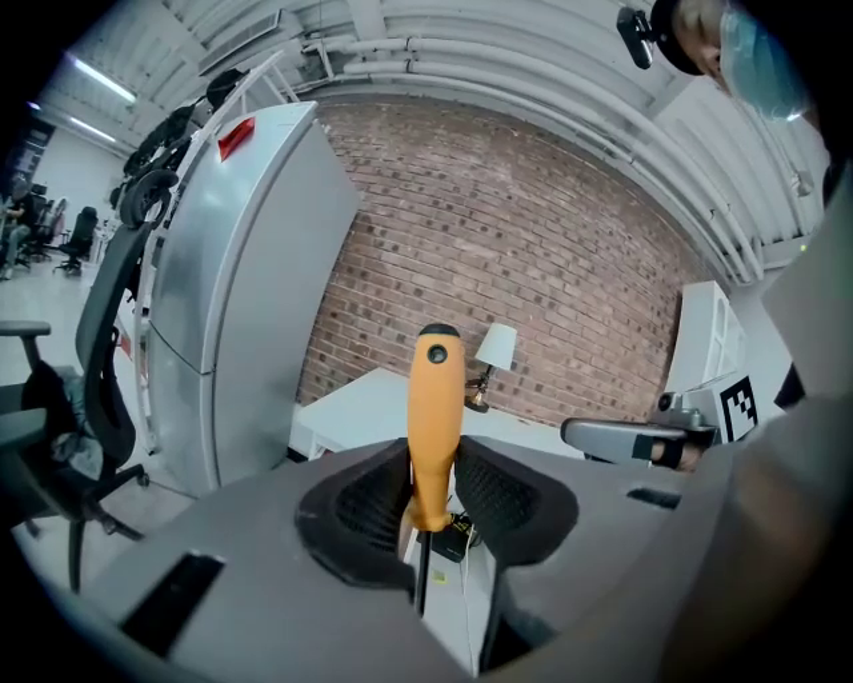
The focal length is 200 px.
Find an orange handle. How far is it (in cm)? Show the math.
Location: (436, 384)
Endpoints: (408, 426), (460, 429)
Size in the image = sqrt((460 - 408)^2 + (429 - 426)^2) = 52 px
Actual size: about 2.4 cm
Depth = focal length * actual size / size in the image = 200 * 2.4 / 52 = 9.2 cm
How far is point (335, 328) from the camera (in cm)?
97.7
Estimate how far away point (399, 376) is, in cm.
93.5
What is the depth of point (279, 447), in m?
0.86
